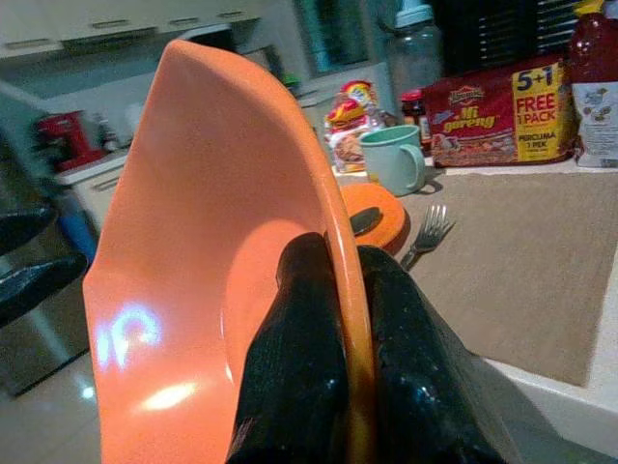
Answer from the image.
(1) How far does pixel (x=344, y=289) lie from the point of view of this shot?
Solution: About 6.8 cm.
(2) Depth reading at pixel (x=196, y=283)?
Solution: About 20.6 cm.
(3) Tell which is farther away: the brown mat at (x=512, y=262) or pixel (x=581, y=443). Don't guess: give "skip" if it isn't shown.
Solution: The brown mat at (x=512, y=262).
